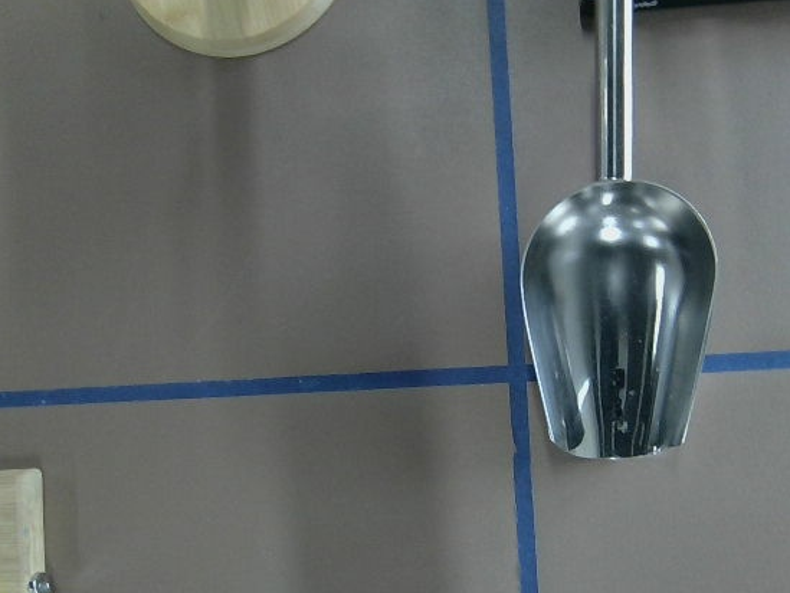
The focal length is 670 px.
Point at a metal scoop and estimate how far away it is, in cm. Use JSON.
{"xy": [619, 264], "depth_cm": 33.4}
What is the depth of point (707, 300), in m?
0.330
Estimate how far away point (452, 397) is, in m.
0.380
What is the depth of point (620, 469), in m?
0.368
